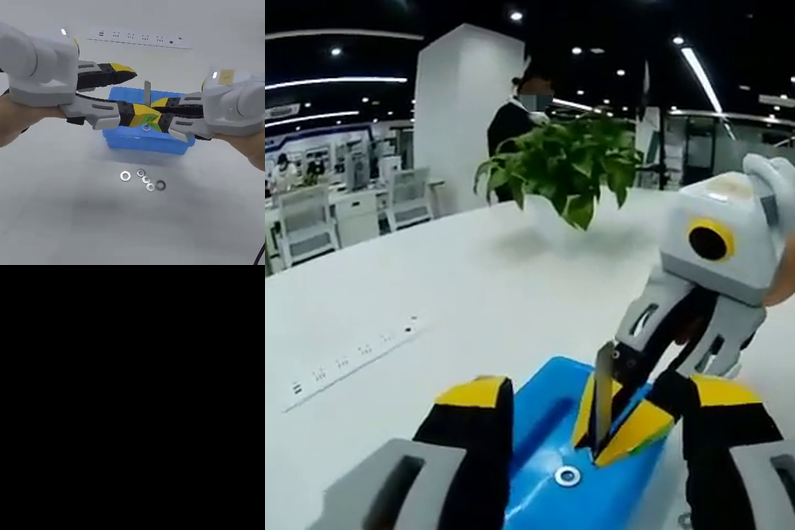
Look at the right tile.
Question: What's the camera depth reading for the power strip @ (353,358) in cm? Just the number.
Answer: 33.8

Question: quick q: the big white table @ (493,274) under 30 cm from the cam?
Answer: Nope

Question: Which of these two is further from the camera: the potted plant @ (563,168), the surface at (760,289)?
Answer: potted plant @ (563,168)

